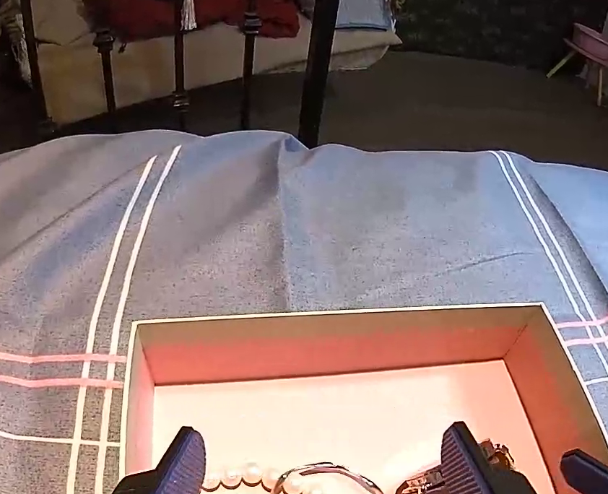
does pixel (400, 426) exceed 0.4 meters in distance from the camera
no
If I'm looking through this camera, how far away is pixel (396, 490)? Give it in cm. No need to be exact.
17
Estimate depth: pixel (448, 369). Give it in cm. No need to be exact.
22
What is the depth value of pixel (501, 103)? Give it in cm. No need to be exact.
189
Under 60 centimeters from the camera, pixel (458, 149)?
no
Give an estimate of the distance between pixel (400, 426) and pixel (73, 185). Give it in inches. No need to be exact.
10
